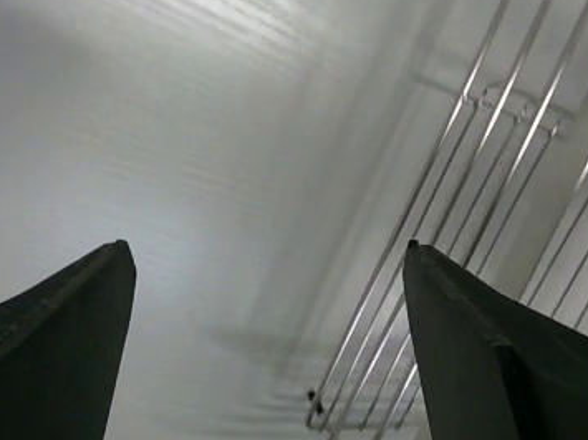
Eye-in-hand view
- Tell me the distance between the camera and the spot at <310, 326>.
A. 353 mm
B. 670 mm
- A
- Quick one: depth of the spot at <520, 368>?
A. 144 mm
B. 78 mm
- B
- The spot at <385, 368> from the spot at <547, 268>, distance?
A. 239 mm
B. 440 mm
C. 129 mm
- C
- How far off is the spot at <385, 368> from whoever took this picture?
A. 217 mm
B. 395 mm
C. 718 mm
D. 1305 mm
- B
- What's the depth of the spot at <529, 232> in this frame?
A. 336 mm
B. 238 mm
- B
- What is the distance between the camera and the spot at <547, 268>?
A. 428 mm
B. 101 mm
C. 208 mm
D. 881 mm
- A
